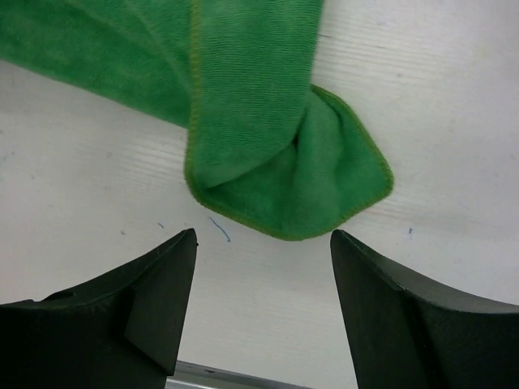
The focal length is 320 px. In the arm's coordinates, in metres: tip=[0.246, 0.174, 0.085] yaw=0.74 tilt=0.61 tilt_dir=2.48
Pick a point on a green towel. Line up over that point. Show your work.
Green towel: at (284, 160)
Where the gripper would land: (275, 198)
Error right in the picture ≈ 0.007 m
Error up in the picture ≈ 0.028 m
Picture right, in the arm's axes = (cos(yaw), sin(yaw)) = (cos(0.74), sin(0.74)) = (0.738, 0.674)
Picture up, in the arm's axes = (-sin(yaw), cos(yaw)) = (-0.674, 0.738)
Move = error right × picture right + error up × picture up = 0.007 × (0.738, 0.674) + 0.028 × (-0.674, 0.738) = (-0.014, 0.025) m
Target = tip + move = (0.246, 0.174) + (-0.014, 0.025) = (0.232, 0.199) m
Length of the move = √((-0.014)² + 0.025²) = 0.029 m
Already lined up (within 0.02 m)? 0.029 ≥ 0.02, so no
